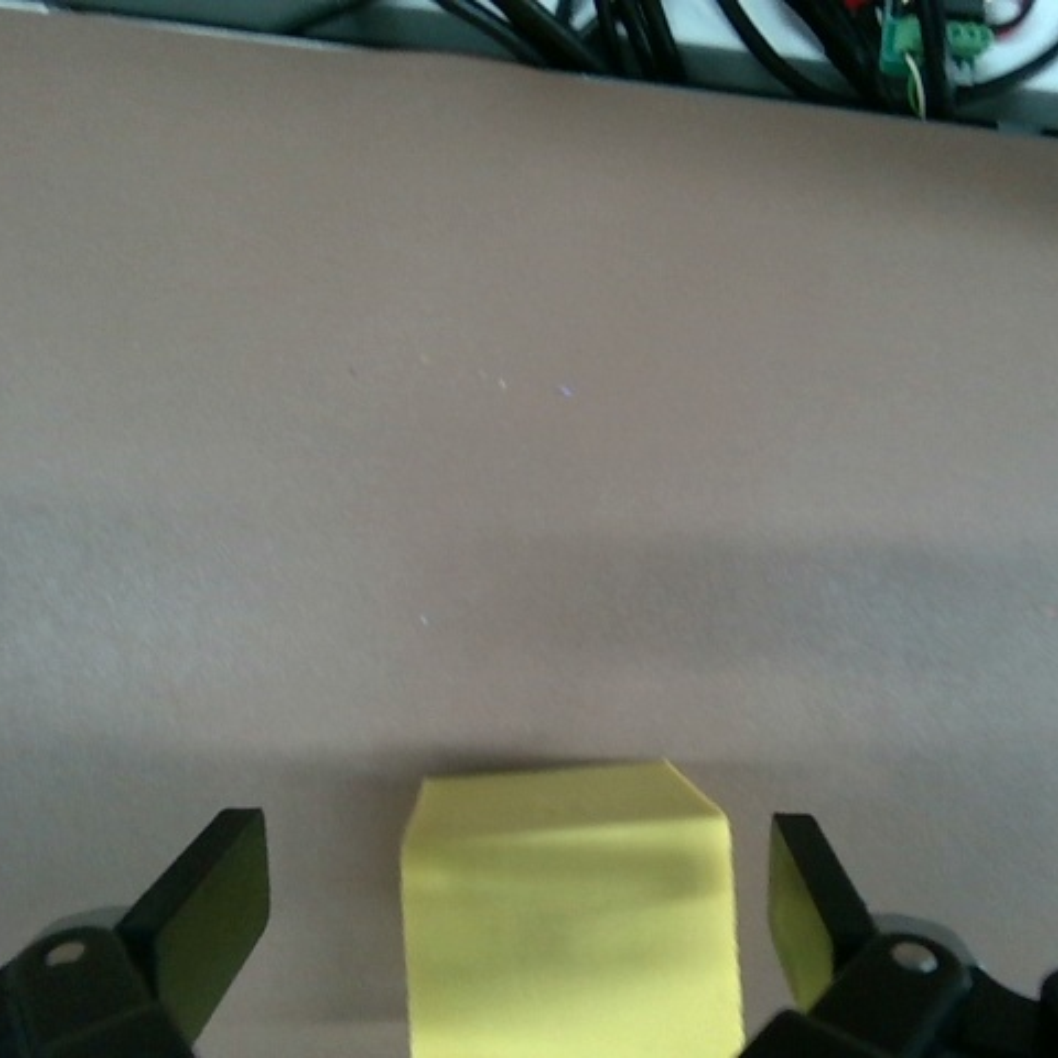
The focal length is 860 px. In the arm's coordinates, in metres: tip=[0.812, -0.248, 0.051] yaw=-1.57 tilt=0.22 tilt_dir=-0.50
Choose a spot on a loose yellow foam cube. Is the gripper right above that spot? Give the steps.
Loose yellow foam cube: pixel (569, 911)
Spot straight below the gripper: (517, 861)
Offset right in the picture: about 0.009 m
Offset up in the picture: about -0.007 m
Picture right, in the arm's axes = (cos(yaw), sin(yaw)) = (cos(-1.57), sin(-1.57)) = (0.001, -1.000)
Picture up, in the arm's axes = (-sin(yaw), cos(yaw)) = (1.000, 0.001)
Move = offset right * picture right + offset up * picture up = 0.009 * (0.001, -1.000) + (-0.007) * (1.000, 0.001) = (-0.007, -0.009) m
Goal = tip + move = (0.812, -0.248) + (-0.007, -0.009) = (0.805, -0.257) m
Length of the move = sqrt((-0.007)^2 + (-0.009)^2) = 0.011 m
Lined up (within 0.02 m)? 0.011 < 0.02, so yes
